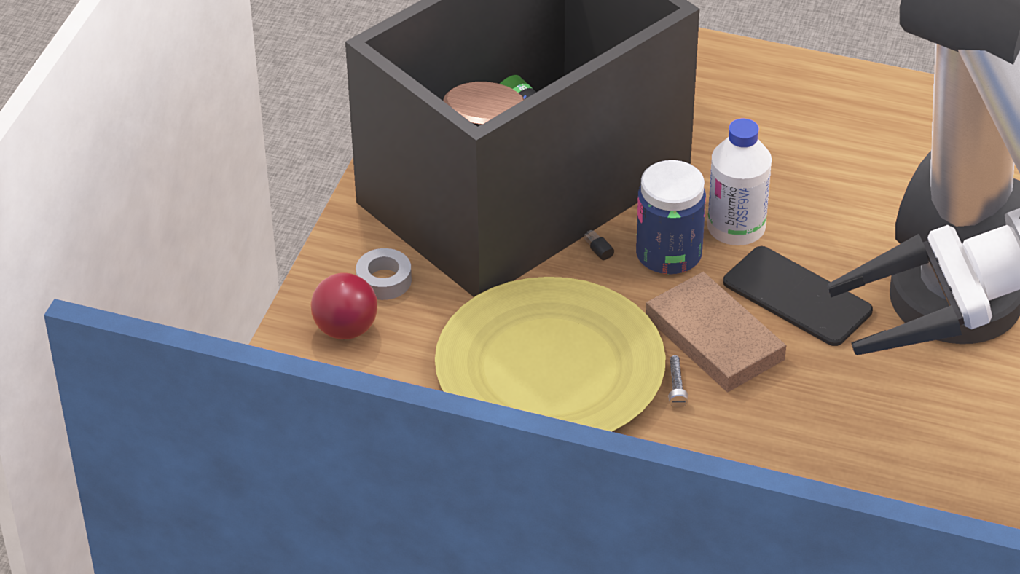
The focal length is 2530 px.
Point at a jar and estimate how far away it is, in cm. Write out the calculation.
Location: (670, 217)
Endpoints: (668, 273), (673, 160)
Span in pixels = sqrt((673 - 668)^2 + (273 - 160)^2) = 113 px
Real span: about 11.7 cm
Distance from the camera = focal length * real span / span in pixels = 2530 * 11.7 / 113 = 262.0 cm
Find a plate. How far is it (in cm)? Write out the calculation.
Location: (554, 351)
Endpoints: (449, 320), (664, 371)
Span in pixels = sqrt((664 - 449)^2 + (371 - 320)^2) = 221 px
Real span: about 22.4 cm
Distance from the camera = focal length * real span / span in pixels = 2530 * 22.4 / 221 = 256.4 cm
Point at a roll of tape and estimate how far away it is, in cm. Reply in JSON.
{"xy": [388, 263], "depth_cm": 260.3}
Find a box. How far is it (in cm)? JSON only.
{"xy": [715, 331], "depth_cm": 251.2}
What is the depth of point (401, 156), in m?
2.554
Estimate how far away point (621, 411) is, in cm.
245.0
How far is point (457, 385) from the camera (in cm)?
247.6
